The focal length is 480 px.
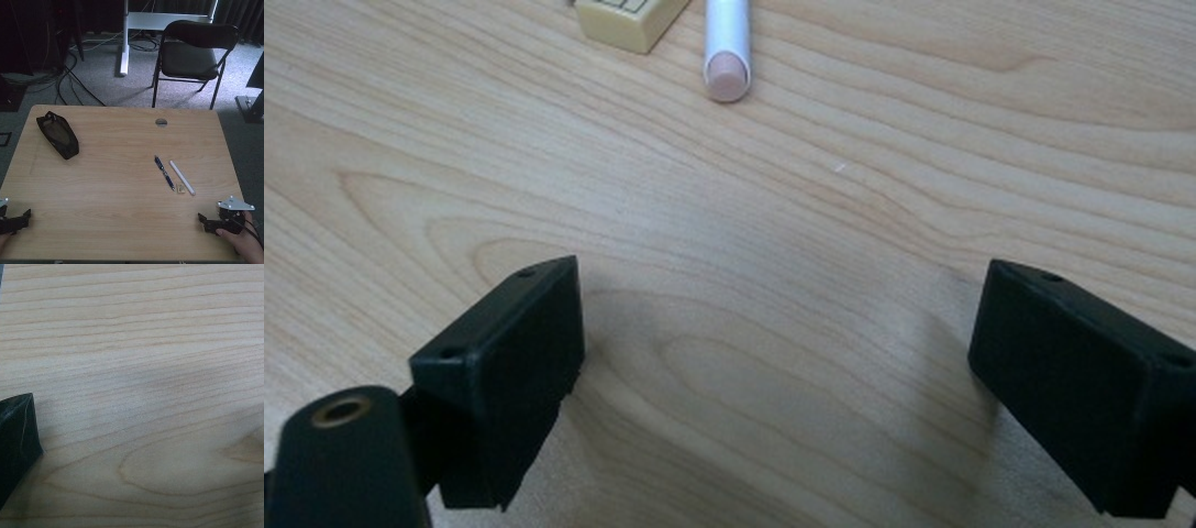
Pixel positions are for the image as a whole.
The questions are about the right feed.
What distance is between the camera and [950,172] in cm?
12.3

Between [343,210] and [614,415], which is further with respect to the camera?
[343,210]

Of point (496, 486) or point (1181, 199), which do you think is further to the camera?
point (1181, 199)

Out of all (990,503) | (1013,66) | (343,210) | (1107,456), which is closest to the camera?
(1107,456)

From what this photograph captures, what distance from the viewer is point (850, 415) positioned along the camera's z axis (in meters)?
0.096

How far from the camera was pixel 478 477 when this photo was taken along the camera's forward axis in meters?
0.063

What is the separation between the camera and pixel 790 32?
148 millimetres

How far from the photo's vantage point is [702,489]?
3.54 inches

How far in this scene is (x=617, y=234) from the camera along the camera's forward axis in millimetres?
115

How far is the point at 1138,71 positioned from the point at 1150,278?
0.235 ft

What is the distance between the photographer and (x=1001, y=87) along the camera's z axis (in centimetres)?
13.8

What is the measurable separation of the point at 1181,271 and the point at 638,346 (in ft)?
0.412

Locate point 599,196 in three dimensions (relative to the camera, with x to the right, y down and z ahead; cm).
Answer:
(-3.2, -1.7, 12.0)

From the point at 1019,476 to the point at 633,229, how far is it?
96mm

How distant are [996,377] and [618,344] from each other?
75 millimetres

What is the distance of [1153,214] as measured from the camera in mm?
117

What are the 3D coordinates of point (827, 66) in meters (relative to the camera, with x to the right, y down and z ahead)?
(0.030, -0.059, 0.141)
